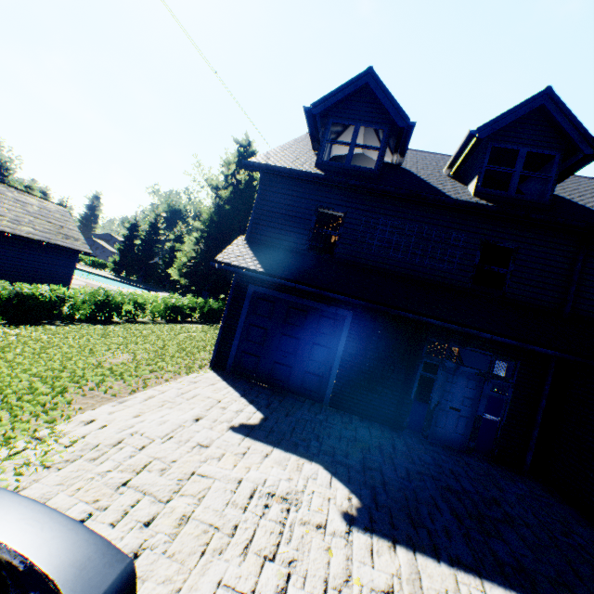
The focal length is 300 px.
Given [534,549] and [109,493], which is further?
[534,549]

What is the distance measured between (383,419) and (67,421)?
25.1 feet

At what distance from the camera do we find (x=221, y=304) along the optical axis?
30078 millimetres

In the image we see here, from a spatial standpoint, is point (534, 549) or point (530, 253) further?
point (530, 253)

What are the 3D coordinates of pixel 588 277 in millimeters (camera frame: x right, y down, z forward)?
(8008, -522, 8148)

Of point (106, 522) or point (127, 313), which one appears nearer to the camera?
point (106, 522)

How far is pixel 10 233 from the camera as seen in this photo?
1353cm

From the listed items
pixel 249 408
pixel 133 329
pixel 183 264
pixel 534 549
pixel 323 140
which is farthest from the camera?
pixel 183 264

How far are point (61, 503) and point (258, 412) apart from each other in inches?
165

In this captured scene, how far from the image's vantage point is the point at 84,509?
11.3 feet

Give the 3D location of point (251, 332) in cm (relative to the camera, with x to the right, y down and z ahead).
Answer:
(-148, 118, 978)

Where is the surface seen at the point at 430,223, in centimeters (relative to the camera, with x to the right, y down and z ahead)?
(403, -223, 898)

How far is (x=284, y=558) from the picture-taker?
3.45m

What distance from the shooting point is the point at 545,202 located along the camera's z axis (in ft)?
28.4

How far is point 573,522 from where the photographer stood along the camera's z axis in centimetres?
604

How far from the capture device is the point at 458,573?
12.6 ft

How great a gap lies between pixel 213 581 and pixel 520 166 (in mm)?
11641

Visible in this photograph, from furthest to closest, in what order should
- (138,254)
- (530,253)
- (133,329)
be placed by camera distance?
(138,254), (133,329), (530,253)

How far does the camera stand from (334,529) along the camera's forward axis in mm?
4031

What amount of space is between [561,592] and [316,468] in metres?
3.60

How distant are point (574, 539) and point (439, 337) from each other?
4706 mm

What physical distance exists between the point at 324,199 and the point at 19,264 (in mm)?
15202

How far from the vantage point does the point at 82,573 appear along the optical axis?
1.83m
